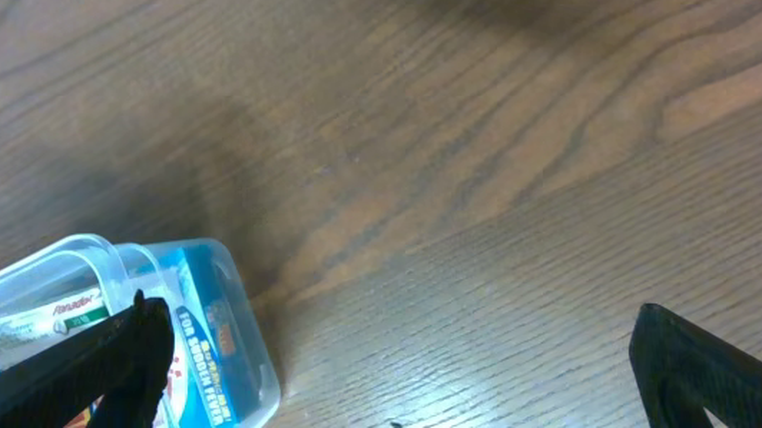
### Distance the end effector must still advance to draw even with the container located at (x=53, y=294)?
About 0.101 m along the axis.

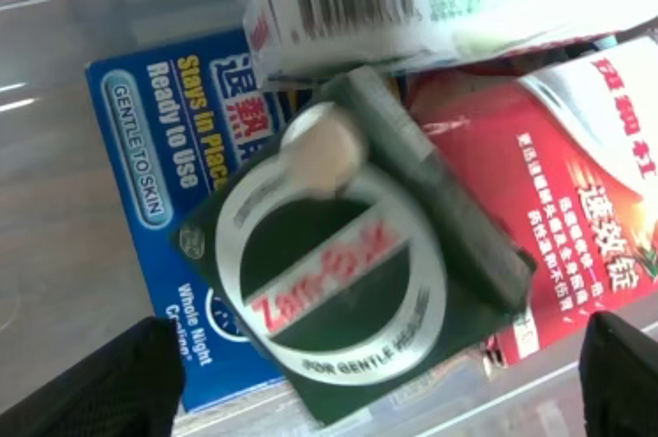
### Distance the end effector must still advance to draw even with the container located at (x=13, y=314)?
About 0.062 m along the axis.

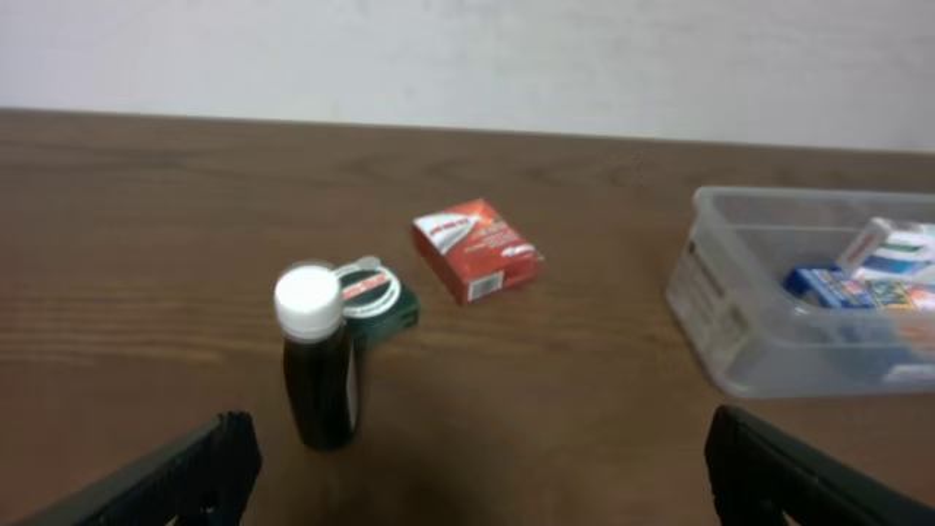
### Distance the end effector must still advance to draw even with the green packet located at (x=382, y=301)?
About 0.212 m along the axis.

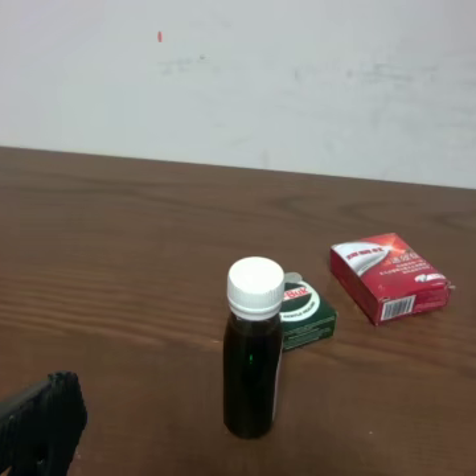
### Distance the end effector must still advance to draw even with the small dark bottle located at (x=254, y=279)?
About 0.113 m along the axis.

